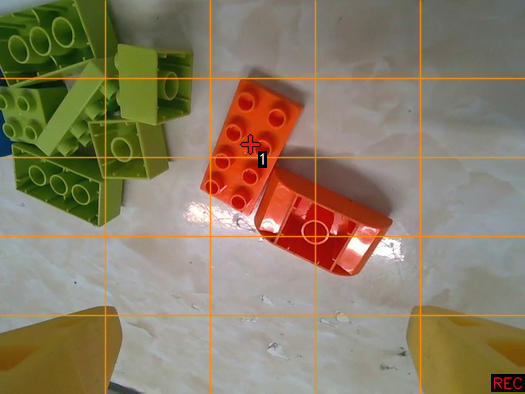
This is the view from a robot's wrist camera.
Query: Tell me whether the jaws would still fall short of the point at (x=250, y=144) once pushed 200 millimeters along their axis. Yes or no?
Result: No
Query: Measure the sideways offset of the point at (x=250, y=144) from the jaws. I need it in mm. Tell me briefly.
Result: About 6 millimeters left.
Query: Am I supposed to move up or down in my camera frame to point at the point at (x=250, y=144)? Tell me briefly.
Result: In the picture, up.
